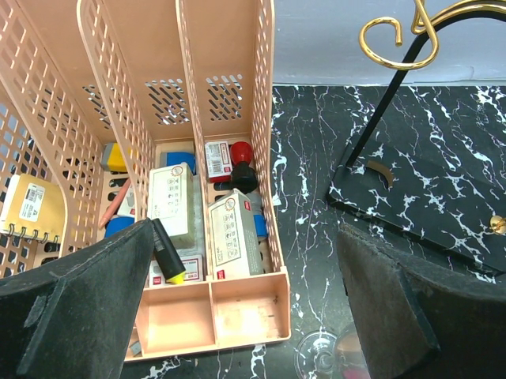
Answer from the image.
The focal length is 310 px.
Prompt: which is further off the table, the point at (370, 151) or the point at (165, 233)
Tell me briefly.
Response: The one that's higher is the point at (165, 233).

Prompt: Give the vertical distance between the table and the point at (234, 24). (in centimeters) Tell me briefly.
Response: Measured up from the table, the point at (234, 24) is at 21 cm.

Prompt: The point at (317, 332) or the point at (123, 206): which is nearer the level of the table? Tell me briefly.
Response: Of the point at (317, 332) and the point at (123, 206), the point at (317, 332) is lower.

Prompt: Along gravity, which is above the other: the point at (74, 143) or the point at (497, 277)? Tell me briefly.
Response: The one that's higher is the point at (74, 143).

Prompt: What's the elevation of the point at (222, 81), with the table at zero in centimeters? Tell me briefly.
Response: The point at (222, 81) is 13 cm above the table.

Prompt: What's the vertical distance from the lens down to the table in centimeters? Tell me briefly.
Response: The lens's height over the table is 42 cm.

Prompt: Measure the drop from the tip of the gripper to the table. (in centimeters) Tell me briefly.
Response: To bring its tips level with the table, the hand must descend 28 cm.

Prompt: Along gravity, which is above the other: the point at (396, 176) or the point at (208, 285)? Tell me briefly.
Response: Of the point at (396, 176) and the point at (208, 285), the point at (208, 285) is higher.

